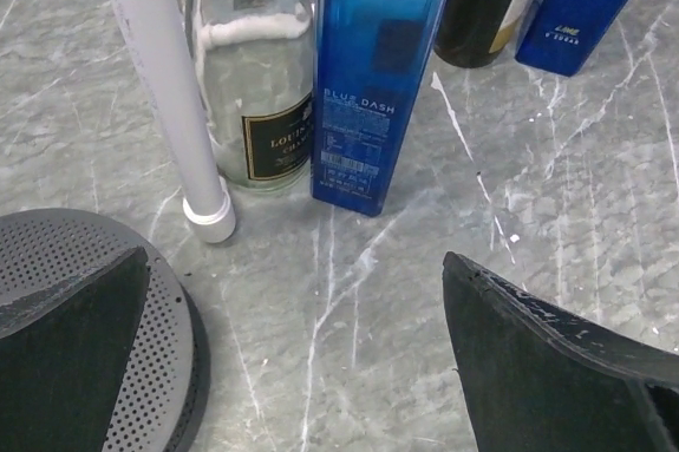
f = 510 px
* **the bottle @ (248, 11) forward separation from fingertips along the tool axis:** 165 mm
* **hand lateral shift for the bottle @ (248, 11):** 30 mm left
